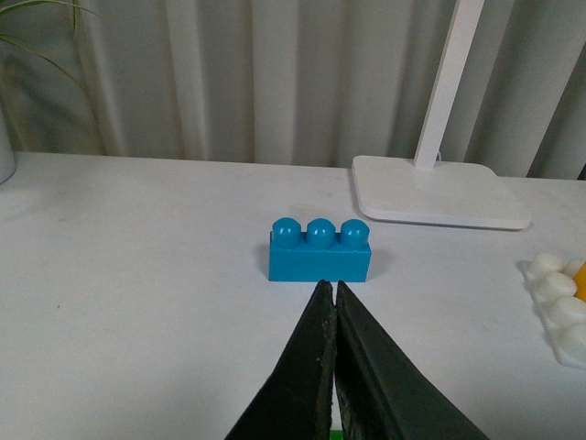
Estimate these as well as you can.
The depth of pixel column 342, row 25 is 55.1 cm.
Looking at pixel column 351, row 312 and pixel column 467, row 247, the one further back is pixel column 467, row 247.
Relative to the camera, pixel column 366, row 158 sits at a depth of 57.8 cm.
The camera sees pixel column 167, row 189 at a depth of 50.6 cm.
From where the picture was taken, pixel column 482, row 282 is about 37.3 cm away.
